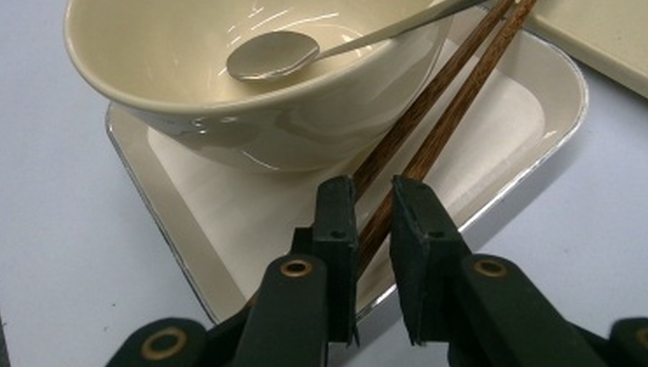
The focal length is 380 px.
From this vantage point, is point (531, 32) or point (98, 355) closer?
point (98, 355)

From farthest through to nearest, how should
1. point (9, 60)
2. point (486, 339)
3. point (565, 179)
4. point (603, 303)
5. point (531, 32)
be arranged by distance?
point (9, 60) > point (531, 32) > point (565, 179) > point (603, 303) > point (486, 339)

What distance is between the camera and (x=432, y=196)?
0.091 meters

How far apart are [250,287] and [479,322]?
90 millimetres

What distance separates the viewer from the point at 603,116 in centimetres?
13.9

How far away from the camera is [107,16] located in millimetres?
127

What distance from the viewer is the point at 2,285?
15.5cm

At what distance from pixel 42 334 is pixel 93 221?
46 mm

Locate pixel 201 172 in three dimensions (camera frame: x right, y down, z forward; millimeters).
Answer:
(-51, -5, 160)

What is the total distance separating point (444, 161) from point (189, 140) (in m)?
0.090

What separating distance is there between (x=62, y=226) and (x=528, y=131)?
194mm

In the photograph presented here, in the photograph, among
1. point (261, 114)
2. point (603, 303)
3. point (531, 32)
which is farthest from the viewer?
point (531, 32)

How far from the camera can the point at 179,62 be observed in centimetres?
15.1

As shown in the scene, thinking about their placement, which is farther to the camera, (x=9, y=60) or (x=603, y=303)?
(x=9, y=60)

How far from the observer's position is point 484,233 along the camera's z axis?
127 mm

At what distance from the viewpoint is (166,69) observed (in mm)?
146

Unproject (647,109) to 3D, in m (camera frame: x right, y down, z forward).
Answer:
(0.120, -0.028, 0.137)

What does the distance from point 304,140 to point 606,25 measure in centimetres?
14.6

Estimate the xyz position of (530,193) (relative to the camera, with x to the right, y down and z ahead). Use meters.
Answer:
(0.072, 0.003, 0.131)

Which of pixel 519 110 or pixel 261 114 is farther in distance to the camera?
pixel 519 110

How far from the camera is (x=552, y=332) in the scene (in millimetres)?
53

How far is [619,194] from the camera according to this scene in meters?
0.125

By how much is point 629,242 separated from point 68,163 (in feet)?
0.752
